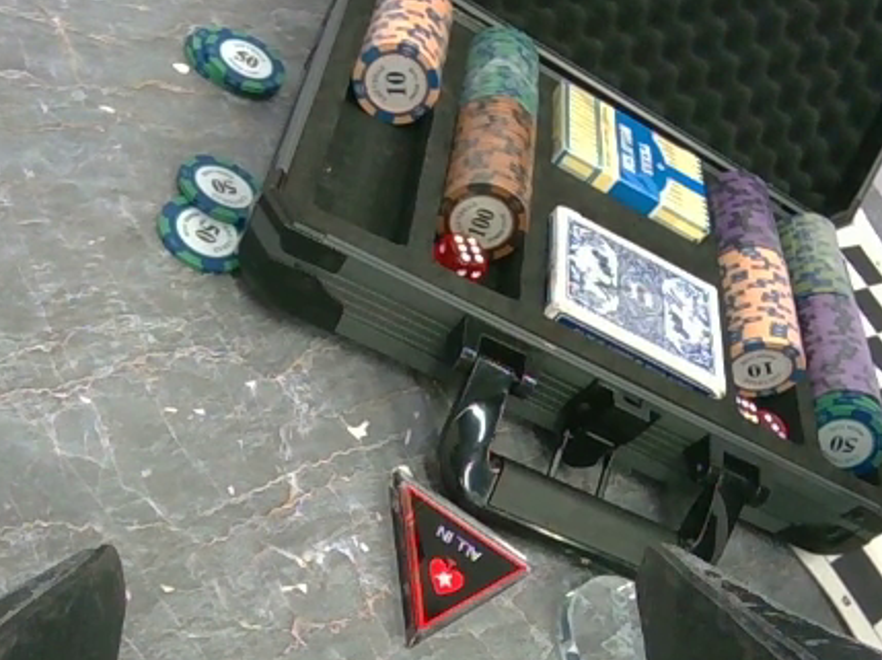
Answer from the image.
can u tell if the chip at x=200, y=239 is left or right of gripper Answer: left
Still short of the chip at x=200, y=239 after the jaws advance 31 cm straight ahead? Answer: nope
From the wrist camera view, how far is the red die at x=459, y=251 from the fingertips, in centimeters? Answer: 24.2 cm
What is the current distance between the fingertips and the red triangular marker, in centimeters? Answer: 19.1 cm
